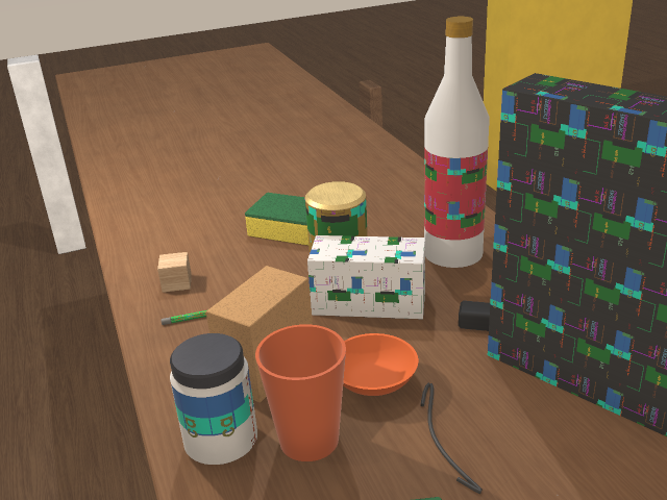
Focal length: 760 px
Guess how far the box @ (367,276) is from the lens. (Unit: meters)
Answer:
0.847
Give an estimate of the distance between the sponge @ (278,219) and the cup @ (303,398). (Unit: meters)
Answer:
0.428
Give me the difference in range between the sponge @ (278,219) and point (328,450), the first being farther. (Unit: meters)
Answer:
0.341
